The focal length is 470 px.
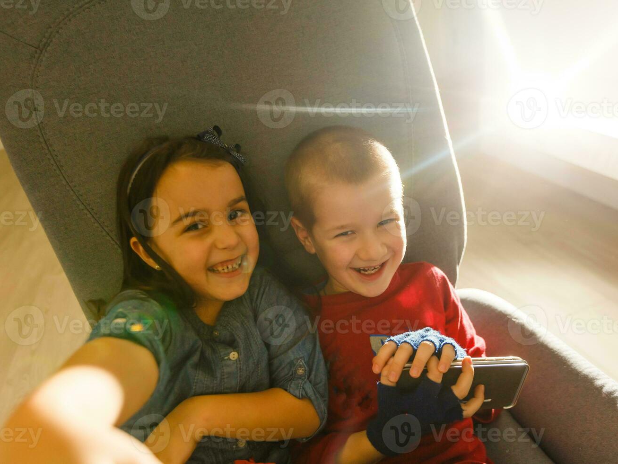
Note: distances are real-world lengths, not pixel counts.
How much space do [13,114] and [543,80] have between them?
203 centimetres

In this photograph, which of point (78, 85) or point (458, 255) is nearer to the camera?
point (78, 85)

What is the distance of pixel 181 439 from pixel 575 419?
0.62 metres

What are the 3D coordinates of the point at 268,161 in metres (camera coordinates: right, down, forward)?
(-0.07, -0.12, 0.80)

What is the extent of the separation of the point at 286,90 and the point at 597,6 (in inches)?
61.3

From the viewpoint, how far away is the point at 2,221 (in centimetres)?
232

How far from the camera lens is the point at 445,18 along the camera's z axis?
2535 millimetres

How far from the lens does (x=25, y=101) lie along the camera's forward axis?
0.65 metres

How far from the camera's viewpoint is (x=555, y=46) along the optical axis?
1.92 m

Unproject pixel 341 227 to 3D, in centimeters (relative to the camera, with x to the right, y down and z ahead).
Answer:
(5, -1, 79)

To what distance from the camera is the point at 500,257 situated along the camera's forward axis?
5.82 ft

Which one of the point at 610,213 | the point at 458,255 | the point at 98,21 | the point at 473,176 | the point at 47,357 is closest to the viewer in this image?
the point at 98,21

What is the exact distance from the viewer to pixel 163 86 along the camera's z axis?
0.70 metres

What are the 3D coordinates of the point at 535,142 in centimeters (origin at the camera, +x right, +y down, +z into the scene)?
(98, -38, 200)

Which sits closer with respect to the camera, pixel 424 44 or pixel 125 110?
pixel 125 110

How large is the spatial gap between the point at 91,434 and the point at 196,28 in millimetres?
562

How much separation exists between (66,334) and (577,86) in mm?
2149

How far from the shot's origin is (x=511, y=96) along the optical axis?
2.11m

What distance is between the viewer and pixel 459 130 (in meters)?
2.55

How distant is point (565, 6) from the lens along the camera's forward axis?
1.82 meters

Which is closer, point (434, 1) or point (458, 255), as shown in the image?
point (458, 255)

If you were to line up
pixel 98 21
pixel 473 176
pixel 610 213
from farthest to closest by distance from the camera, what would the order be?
1. pixel 473 176
2. pixel 610 213
3. pixel 98 21

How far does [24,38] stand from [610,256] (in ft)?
6.06
